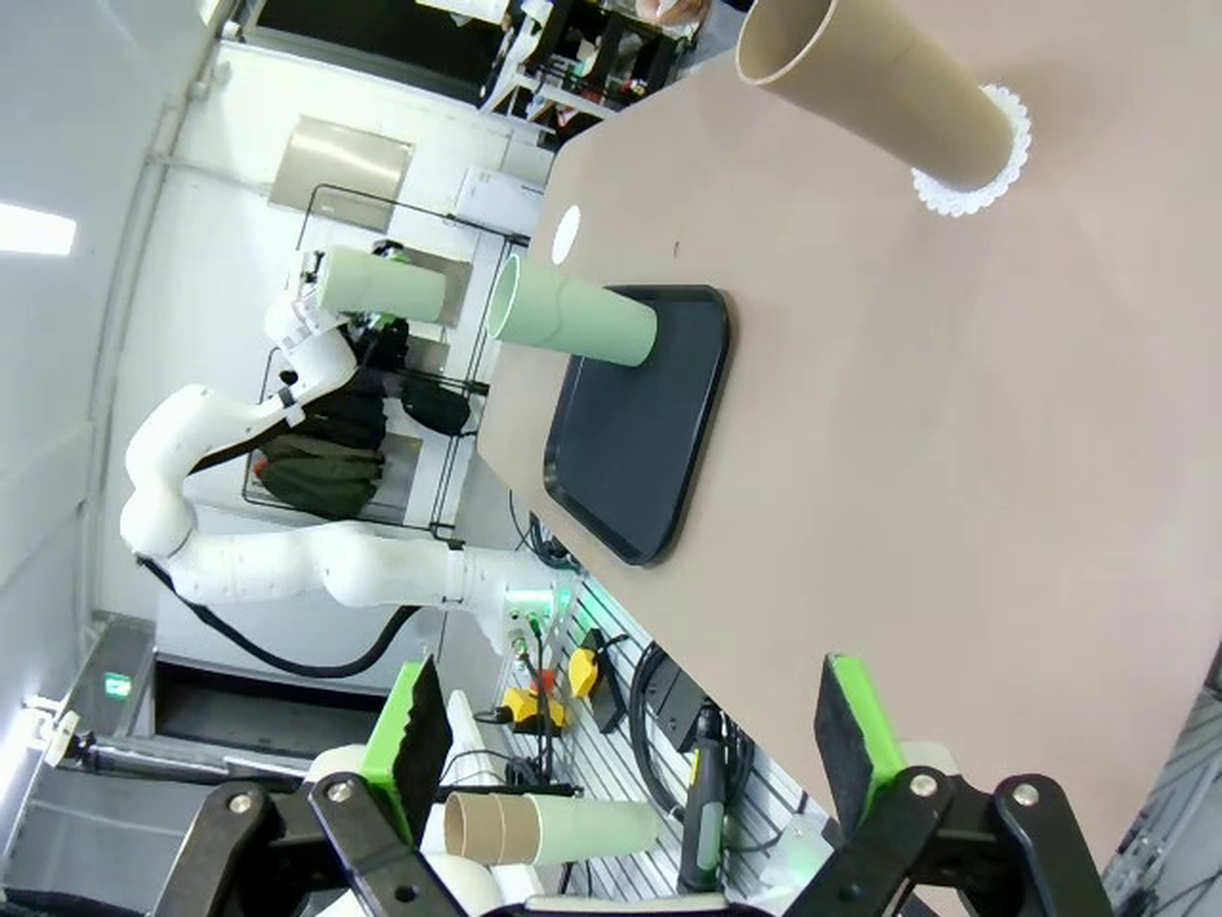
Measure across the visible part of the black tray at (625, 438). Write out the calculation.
True size ≈ 26.5 cm
Edges: (597, 536), (670, 286)
Size in the image = √((670 - 597)² + (536 - 286)²) = 260 px
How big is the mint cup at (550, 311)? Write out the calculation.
True size ≈ 17.1 cm
Edges: (494, 293), (651, 345)
Size in the image = √((651 - 494)² + (345 - 293)²) = 165 px
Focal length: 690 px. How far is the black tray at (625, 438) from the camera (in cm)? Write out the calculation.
Depth = focal length × true size / size in the image = 690 × 26.5 / 260 = 70.3 cm
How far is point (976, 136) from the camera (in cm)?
31.8
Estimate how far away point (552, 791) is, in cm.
80.5
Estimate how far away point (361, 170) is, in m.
3.875
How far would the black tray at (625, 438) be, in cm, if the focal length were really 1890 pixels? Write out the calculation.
Depth = focal length × true size / size in the image = 1890 × 26.5 / 260 = 192.6 cm
